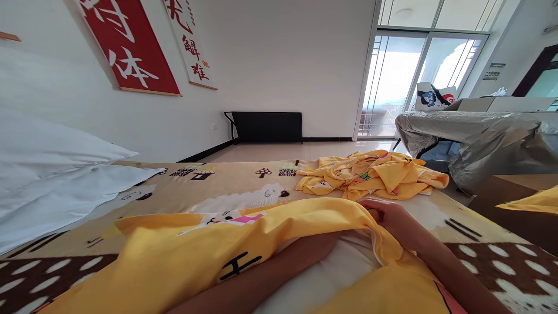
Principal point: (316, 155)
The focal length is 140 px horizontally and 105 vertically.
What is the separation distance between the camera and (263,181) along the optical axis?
2.210 feet

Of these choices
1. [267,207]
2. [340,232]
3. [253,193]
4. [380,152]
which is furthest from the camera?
[380,152]

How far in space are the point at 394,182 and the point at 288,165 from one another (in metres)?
0.572

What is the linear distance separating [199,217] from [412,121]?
1614 mm

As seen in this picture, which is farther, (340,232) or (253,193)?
(253,193)

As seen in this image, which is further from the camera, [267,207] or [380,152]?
[380,152]

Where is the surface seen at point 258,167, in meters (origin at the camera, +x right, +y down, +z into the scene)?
(-0.343, 0.091, 0.831)

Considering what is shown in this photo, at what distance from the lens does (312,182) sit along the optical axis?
0.618 metres

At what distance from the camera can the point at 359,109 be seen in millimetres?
2412

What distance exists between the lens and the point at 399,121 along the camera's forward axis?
56.82 inches

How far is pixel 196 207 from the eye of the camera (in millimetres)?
507

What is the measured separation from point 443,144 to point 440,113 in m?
1.040

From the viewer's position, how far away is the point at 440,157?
186.7cm

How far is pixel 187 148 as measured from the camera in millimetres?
1607

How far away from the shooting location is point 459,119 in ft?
2.844

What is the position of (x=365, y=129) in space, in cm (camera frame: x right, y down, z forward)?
(110.5, -78.0, 315.9)

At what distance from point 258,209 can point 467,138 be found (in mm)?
1223

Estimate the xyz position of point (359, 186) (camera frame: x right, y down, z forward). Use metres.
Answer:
(0.170, 0.164, 0.559)

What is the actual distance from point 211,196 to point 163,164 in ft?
2.186

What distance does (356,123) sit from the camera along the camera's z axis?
102.49 inches

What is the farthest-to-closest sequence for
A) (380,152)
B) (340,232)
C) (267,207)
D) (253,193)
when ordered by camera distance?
(380,152)
(253,193)
(267,207)
(340,232)

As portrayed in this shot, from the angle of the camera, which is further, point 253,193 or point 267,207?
point 253,193

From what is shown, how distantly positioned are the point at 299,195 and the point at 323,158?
409mm
